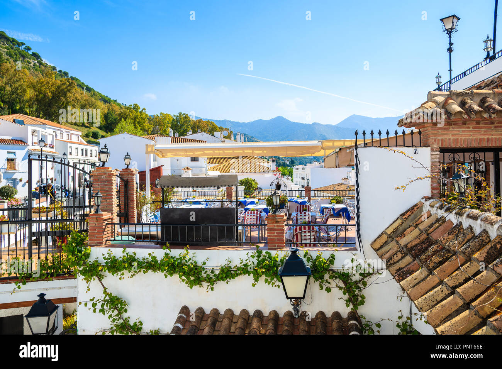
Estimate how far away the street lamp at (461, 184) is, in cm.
407.0
